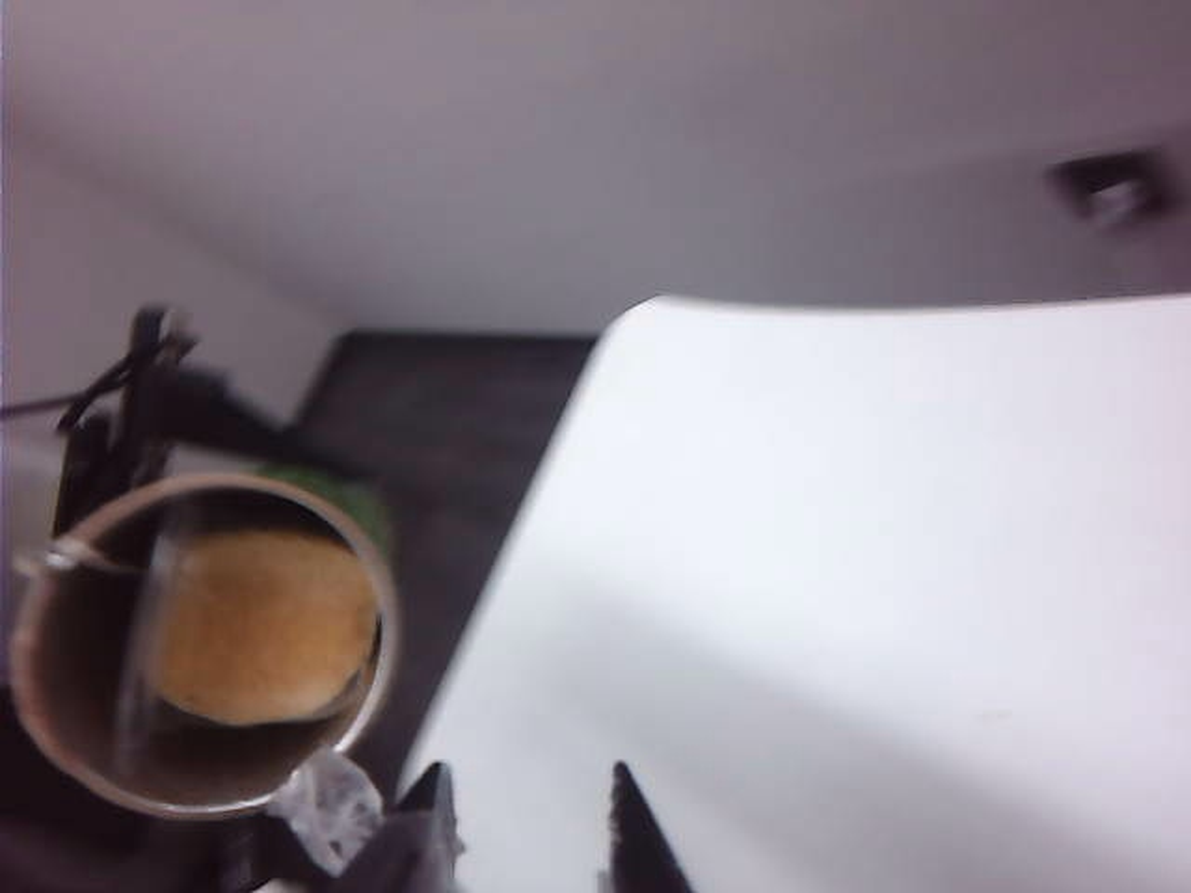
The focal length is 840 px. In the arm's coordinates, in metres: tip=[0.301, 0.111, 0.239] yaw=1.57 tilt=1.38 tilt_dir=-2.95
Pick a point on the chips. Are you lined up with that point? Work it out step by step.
Chips: pixel (261, 624)
Spot straight below the gripper: below the picture
Gap right in the picture ≈ -0.098 m
Gap up in the picture ≈ 0.060 m
Picture right, in the arm's axes = (cos(yaw), sin(yaw)) = (cos(1.57), sin(1.57)) = (0.001, 1.000)
Picture up, in the arm's axes = (-sin(yaw), cos(yaw)) = (-1.000, 0.001)
Move = gap right × picture right + gap up × picture up = -0.098 × (0.001, 1.000) + 0.060 × (-1.000, 0.001) = (-0.060, -0.098) m
Target = tip + move = (0.301, 0.111) + (-0.060, -0.098) = (0.241, 0.013) m
Distance to move = √((-0.060)² + (-0.098)²) = 0.115 m
Lined up (within 0.02 m)? 0.115 ≥ 0.02, so no
